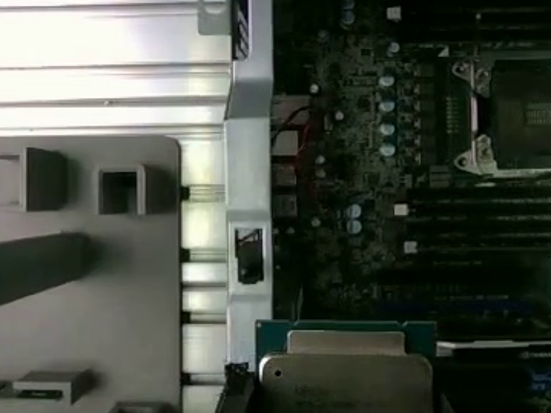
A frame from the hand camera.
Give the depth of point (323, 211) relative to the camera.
0.366 m.

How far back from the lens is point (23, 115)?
0.403 m.

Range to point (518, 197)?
0.356 m.

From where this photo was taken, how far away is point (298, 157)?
0.353 m.

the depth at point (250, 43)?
0.234 m.

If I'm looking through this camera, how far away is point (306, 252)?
0.369 m.

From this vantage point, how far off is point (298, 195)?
0.361 m.

